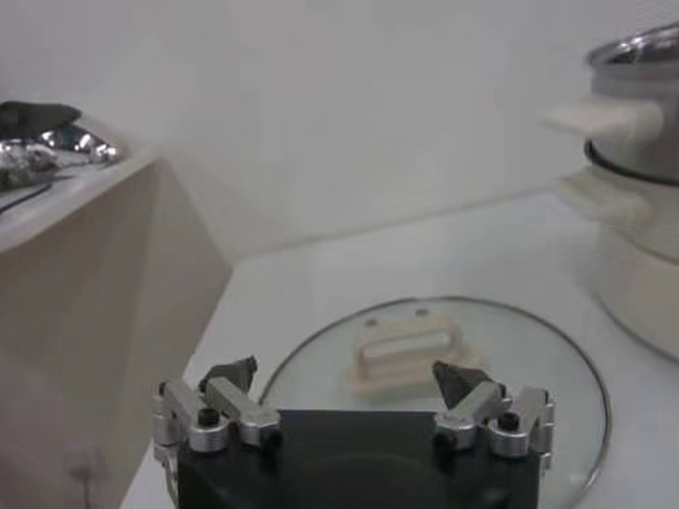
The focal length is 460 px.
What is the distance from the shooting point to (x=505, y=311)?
44.9 centimetres

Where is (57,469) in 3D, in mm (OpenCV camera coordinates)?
(-631, 480, 988)

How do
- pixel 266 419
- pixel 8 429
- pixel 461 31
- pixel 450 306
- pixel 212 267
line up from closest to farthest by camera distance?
pixel 266 419 < pixel 450 306 < pixel 461 31 < pixel 212 267 < pixel 8 429

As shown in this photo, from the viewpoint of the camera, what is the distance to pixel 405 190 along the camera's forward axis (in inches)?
27.12

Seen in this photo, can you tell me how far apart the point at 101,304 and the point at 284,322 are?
17.57 inches

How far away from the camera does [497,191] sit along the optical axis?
2.254 ft

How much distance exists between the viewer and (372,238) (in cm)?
67.9

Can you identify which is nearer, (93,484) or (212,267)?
(212,267)

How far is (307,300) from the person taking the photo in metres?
0.561

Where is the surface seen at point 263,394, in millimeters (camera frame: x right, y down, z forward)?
(-71, 130, 420)

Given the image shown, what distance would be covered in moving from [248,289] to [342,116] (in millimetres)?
276

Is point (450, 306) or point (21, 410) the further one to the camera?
point (21, 410)

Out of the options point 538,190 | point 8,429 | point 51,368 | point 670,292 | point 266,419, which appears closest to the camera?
point 266,419

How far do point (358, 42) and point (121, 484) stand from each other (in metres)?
1.034

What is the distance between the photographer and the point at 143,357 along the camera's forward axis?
2.762 ft

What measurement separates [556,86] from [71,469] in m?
1.193

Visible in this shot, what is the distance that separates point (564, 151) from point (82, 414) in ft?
3.302

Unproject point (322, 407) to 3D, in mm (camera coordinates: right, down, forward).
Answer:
(-14, 131, 390)

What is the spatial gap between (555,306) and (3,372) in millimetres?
983

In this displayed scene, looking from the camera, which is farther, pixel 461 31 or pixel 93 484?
pixel 93 484

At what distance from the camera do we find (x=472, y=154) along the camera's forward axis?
663 millimetres

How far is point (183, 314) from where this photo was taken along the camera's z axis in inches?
31.44

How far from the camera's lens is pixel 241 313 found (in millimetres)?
571
